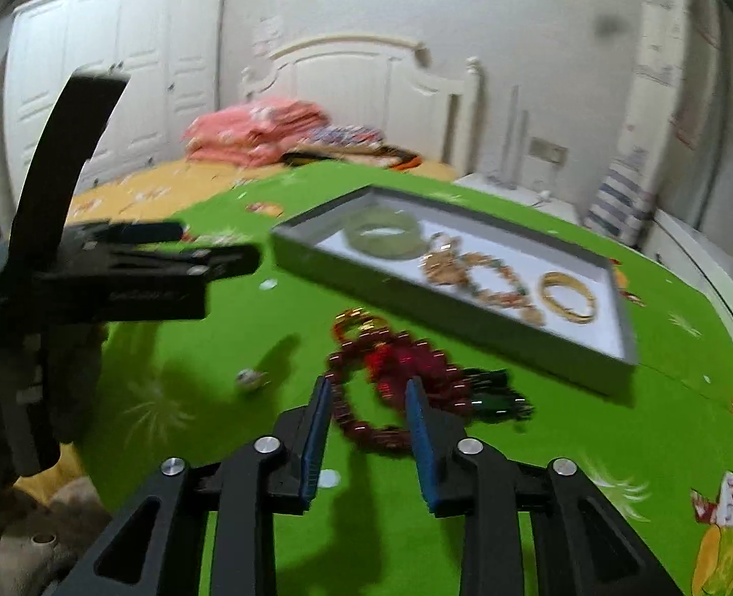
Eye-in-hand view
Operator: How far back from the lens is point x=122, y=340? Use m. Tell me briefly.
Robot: Depth: 0.18 metres.
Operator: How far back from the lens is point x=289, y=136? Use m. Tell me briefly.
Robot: Depth: 1.34 metres.
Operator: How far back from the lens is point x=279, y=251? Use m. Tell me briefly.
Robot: Depth: 0.25 metres.
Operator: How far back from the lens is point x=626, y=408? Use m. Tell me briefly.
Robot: Depth: 0.15 metres.
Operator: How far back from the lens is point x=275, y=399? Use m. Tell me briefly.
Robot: Depth: 0.16 metres.
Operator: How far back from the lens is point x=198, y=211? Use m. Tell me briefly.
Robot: Depth: 0.38 metres.
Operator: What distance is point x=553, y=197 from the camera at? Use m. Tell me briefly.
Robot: About 1.17 metres from the camera.
